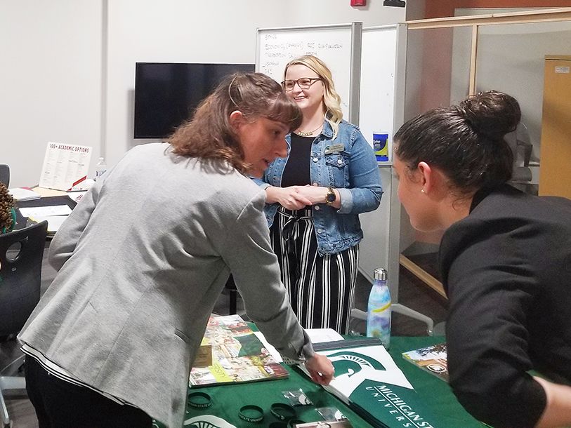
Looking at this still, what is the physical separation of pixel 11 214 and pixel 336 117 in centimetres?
125

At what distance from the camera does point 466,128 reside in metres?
1.13

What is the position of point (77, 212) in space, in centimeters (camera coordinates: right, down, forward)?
(-48, 0, 144)

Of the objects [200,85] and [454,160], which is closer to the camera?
[454,160]

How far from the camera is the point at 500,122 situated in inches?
44.8

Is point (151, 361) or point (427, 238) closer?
point (151, 361)

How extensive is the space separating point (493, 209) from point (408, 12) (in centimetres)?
387

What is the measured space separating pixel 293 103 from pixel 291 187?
3.27 feet

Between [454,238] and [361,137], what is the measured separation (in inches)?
58.7

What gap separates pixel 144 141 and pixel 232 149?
446cm

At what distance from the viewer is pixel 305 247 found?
2.43 m

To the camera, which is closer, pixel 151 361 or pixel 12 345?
pixel 151 361

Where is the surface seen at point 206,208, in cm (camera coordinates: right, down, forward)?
(-15, -1, 122)

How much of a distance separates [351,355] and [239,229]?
615 millimetres

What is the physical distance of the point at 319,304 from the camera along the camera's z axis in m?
2.43

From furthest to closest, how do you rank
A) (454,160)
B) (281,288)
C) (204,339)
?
1. (204,339)
2. (281,288)
3. (454,160)

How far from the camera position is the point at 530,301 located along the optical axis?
96 centimetres

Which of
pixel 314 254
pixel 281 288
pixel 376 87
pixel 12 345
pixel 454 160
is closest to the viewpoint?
pixel 454 160

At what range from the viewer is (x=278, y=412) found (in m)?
1.39

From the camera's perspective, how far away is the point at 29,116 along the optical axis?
5.29 meters

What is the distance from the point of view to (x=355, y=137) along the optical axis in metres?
2.46

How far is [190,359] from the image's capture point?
131 centimetres

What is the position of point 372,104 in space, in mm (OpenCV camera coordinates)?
(572, -717, 4121)
